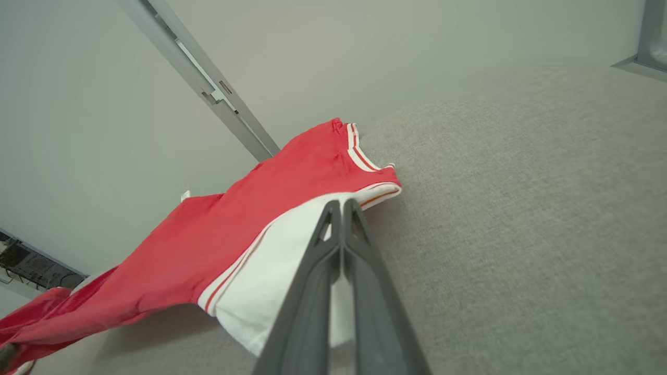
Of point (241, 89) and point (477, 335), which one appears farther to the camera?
point (241, 89)

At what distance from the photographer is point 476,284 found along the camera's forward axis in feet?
0.514

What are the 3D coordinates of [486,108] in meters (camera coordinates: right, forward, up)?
(0.164, 0.274, 0.084)

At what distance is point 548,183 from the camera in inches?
7.07

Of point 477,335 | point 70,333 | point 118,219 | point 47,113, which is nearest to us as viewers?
point 477,335

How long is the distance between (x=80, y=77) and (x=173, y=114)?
0.213 meters

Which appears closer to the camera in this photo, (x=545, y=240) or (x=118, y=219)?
(x=545, y=240)

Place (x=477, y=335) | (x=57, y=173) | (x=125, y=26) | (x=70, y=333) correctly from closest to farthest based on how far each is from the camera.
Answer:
1. (x=477, y=335)
2. (x=70, y=333)
3. (x=125, y=26)
4. (x=57, y=173)

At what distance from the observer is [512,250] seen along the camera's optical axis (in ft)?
0.525

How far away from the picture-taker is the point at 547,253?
0.149 meters

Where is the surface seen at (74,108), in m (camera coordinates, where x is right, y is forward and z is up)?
(-0.644, 0.611, 0.194)

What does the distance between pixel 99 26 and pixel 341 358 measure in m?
0.755

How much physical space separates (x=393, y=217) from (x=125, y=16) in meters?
0.673

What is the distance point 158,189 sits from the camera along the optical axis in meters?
0.771

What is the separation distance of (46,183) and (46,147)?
14.3 centimetres

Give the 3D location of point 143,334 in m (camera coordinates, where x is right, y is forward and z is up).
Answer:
(-0.209, 0.274, -0.162)

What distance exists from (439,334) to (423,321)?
0.011 metres

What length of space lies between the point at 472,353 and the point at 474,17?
63.8 cm

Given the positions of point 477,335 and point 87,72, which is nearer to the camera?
point 477,335

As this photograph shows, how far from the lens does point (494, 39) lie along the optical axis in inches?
21.92

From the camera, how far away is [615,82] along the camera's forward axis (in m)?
0.219

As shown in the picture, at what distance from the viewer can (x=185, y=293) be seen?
0.187 m

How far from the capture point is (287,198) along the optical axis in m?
0.264
